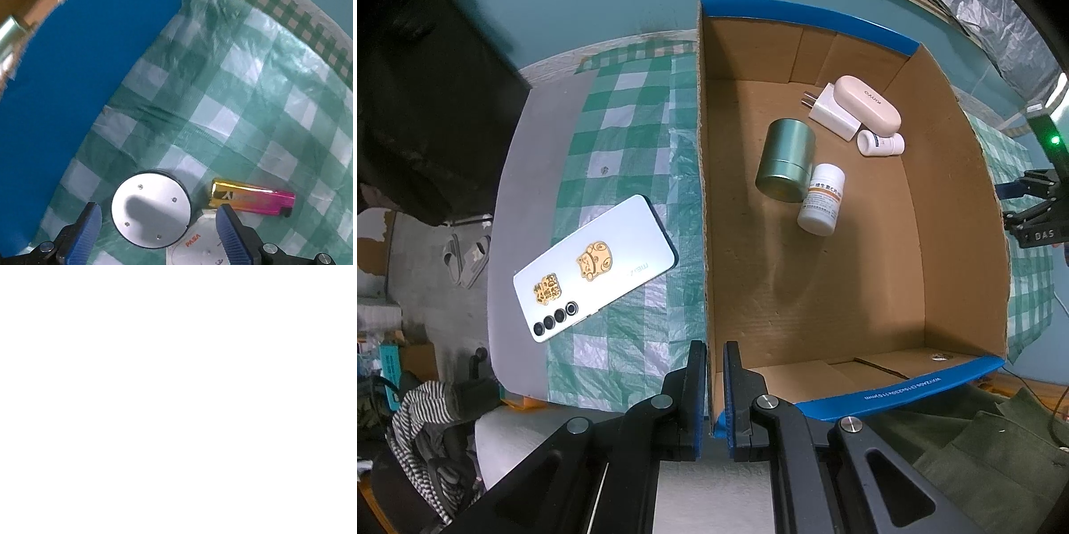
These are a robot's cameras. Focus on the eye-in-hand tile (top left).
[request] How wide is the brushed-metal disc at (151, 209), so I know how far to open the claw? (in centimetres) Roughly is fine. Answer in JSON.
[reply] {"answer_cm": 6}
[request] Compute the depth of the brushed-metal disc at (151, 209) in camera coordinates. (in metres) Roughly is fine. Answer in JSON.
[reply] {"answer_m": 0.14}
